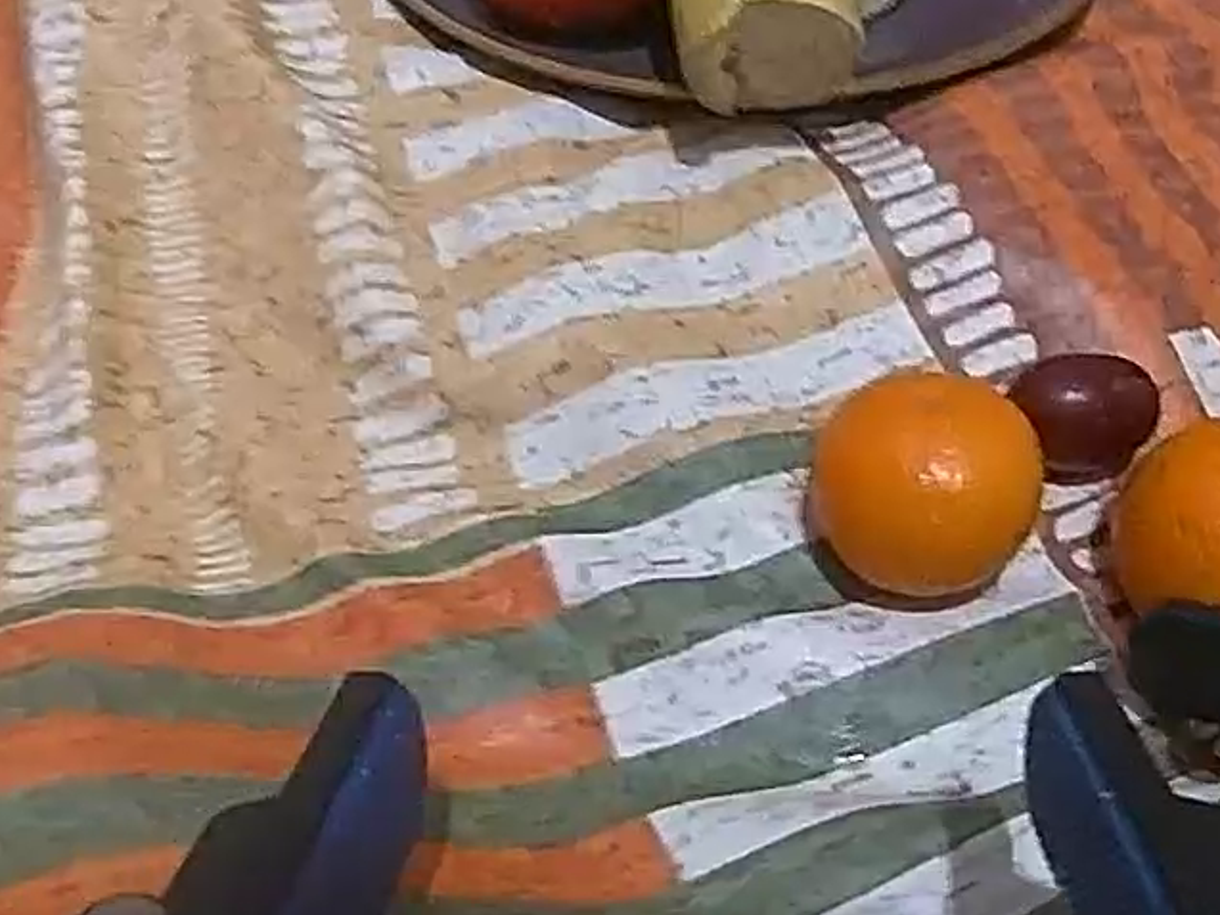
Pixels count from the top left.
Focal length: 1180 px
Guess how far the tangerine at column 924, row 466 is from the lens. Answer: Approximately 16.1 cm.
Edge to edge, how wide is the tangerine at column 924, row 466? Answer: Approximately 3.3 cm.
